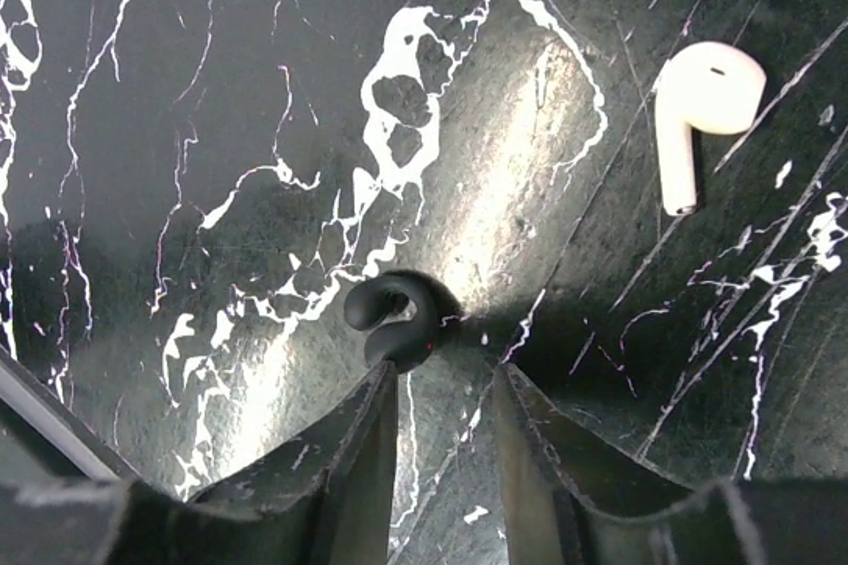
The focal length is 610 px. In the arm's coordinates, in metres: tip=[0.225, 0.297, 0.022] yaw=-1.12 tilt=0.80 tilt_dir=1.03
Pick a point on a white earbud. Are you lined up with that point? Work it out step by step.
White earbud: pixel (711, 86)
Going straight down, the gripper lands at: (462, 361)
Gap right in the image ≈ 0.056 m
Gap up in the image ≈ 0.064 m
Image right, in the arm's axes = (cos(yaw), sin(yaw)) = (cos(-1.12), sin(-1.12)) = (0.436, -0.900)
Image up, in the arm's axes = (-sin(yaw), cos(yaw)) = (0.900, 0.436)
Move = gap right × image right + gap up × image up = 0.056 × (0.436, -0.900) + 0.064 × (0.900, 0.436) = (0.082, -0.022) m
Target = tip + move = (0.225, 0.297) + (0.082, -0.022) = (0.307, 0.275) m
Length of the move = √(0.082² + (-0.022)²) = 0.085 m
Lined up (within 0.02 m)? 0.085 ≥ 0.02, so no
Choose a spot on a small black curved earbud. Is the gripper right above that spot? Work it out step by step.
Small black curved earbud: pixel (405, 342)
Going straight down, the gripper lands at: (462, 361)
Gap right in the image ≈ -0.012 m
Gap up in the image ≈ 0.006 m
Image right, in the arm's axes = (cos(yaw), sin(yaw)) = (cos(-1.12), sin(-1.12)) = (0.436, -0.900)
Image up, in the arm's axes = (-sin(yaw), cos(yaw)) = (0.900, 0.436)
Move = gap right × image right + gap up × image up = -0.012 × (0.436, -0.900) + 0.006 × (0.900, 0.436) = (0.000, 0.013) m
Target = tip + move = (0.225, 0.297) + (0.000, 0.013) = (0.225, 0.310) m
Length of the move = √(0.000² + 0.013²) = 0.013 m
Lined up (within 0.02 m)? 0.013 < 0.02, so yes
